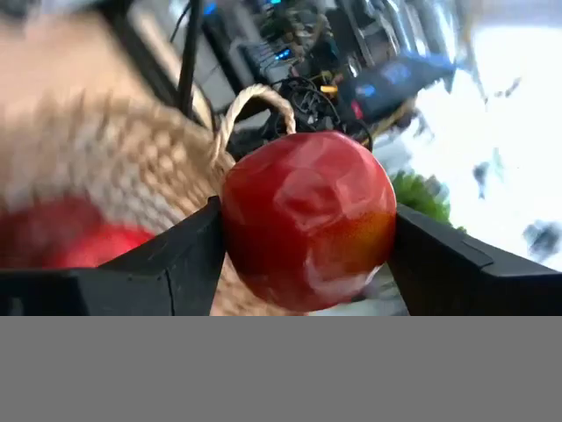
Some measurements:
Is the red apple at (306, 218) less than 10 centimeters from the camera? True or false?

True

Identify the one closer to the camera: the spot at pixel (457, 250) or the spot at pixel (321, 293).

The spot at pixel (457, 250)

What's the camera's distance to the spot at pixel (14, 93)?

30.6 centimeters

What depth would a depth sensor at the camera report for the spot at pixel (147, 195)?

32.3 centimeters

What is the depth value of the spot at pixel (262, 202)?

8.4 centimeters

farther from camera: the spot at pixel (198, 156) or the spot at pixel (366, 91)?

The spot at pixel (366, 91)

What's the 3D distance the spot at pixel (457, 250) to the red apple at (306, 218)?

3.7 centimeters

